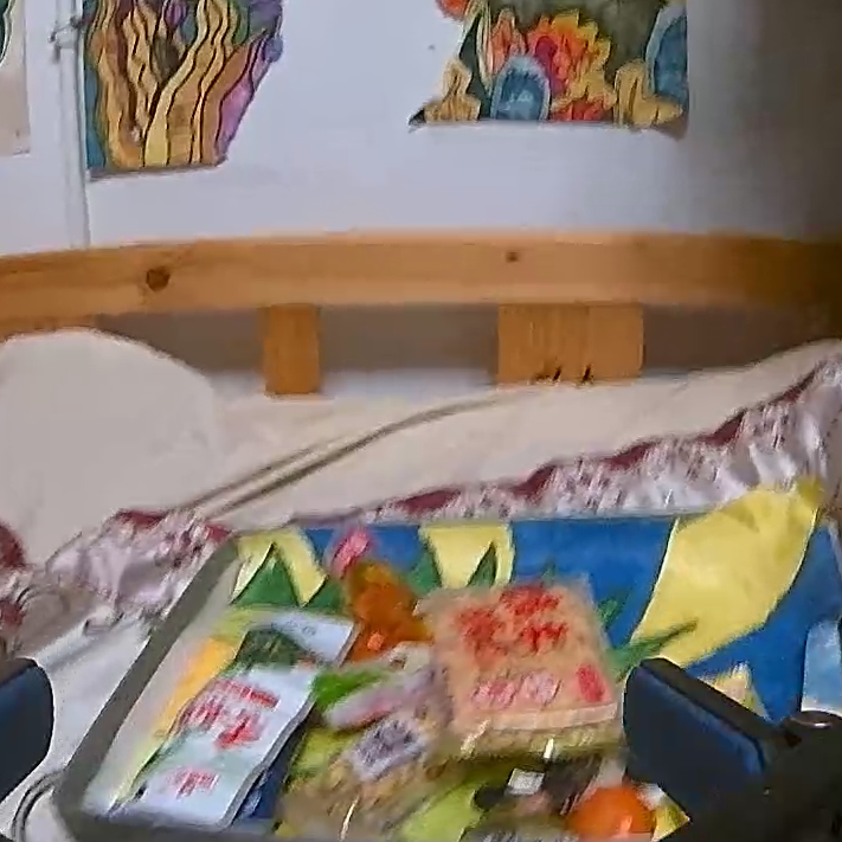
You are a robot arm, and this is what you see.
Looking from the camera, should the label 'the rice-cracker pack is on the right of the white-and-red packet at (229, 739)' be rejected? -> no
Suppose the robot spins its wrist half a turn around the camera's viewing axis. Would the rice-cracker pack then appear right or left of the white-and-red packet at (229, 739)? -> left
